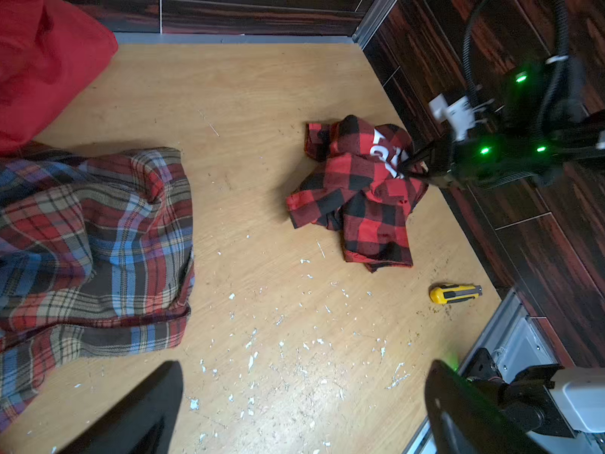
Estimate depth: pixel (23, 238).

approx. 6.9 in

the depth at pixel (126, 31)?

approx. 15.0 in

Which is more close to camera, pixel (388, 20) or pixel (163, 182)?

pixel (163, 182)

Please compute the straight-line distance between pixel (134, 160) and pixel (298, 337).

approx. 11.2 in

